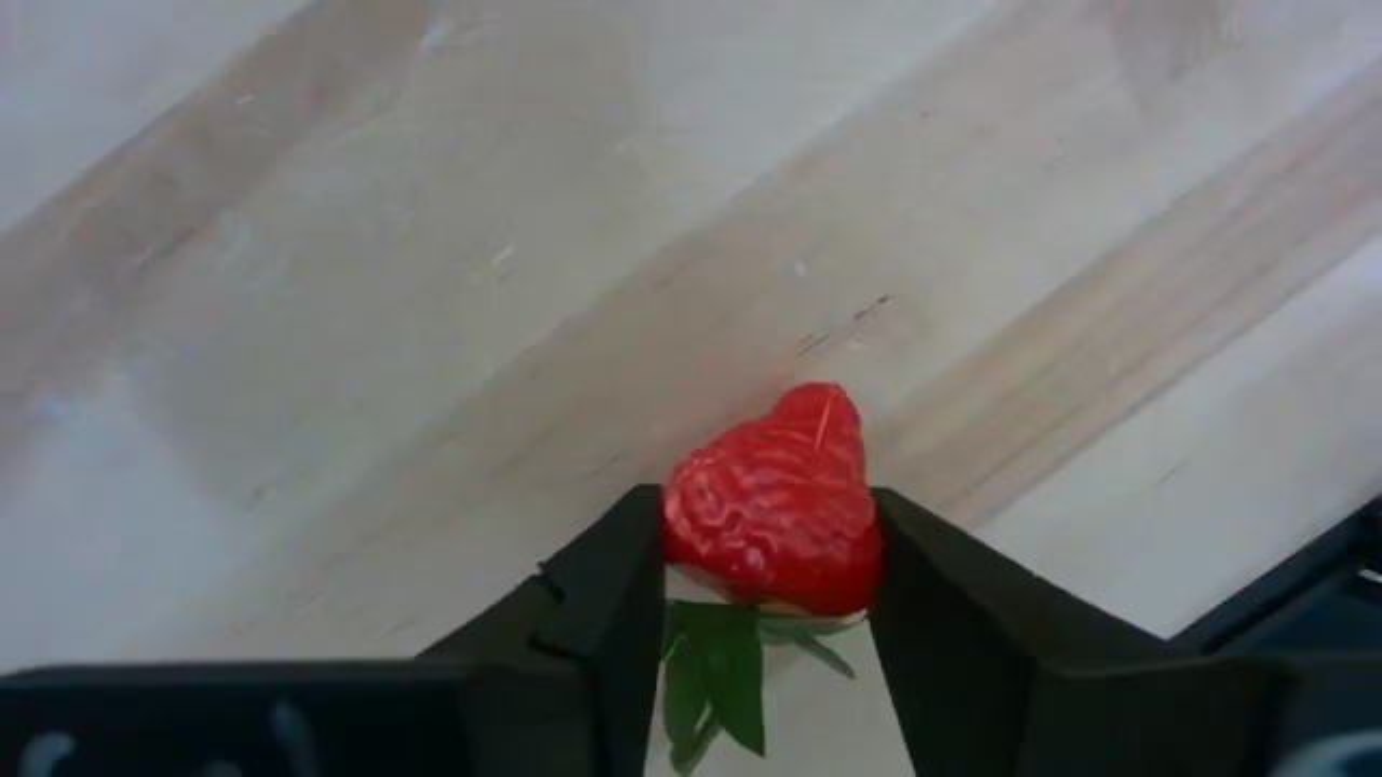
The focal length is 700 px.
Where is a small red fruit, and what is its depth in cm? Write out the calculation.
Pixel: (769, 521)
Edge pixels: (664, 527), (868, 491)
Apparent span = sqrt((868 - 664)^2 + (527 - 491)^2) = 207 px
Real span ≈ 2.8 cm
Distance = focal length * real span / apparent span = 700 * 2.8 / 207 = 9.5 cm
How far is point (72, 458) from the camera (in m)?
0.092
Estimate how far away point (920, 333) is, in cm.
11.4
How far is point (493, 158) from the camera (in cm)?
8.9
